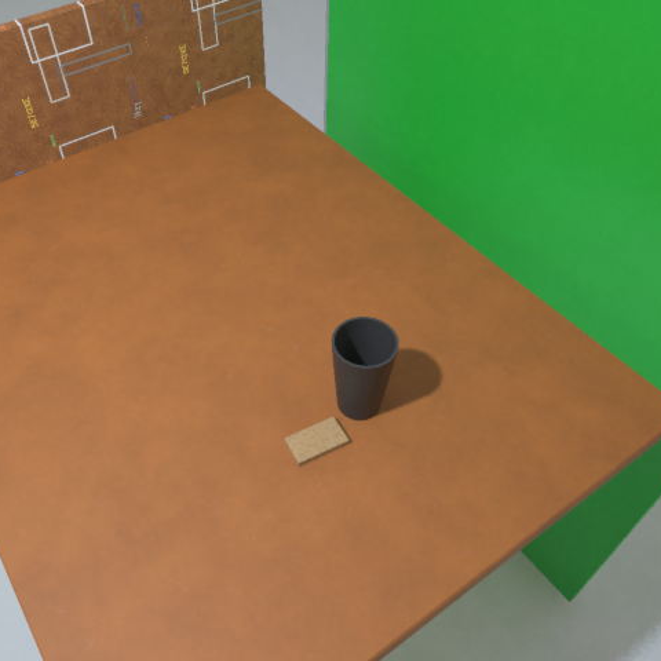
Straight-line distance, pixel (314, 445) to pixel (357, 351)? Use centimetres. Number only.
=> 10.9
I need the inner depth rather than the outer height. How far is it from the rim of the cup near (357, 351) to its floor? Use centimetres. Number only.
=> 10.2
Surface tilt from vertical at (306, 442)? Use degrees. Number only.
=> 90
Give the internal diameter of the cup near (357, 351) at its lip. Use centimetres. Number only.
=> 6.0
